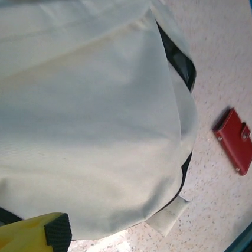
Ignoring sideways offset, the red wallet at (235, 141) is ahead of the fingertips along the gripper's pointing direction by 0.297 metres.
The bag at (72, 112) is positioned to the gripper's left.
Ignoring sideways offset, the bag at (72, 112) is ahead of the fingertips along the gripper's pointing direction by 0.116 metres.
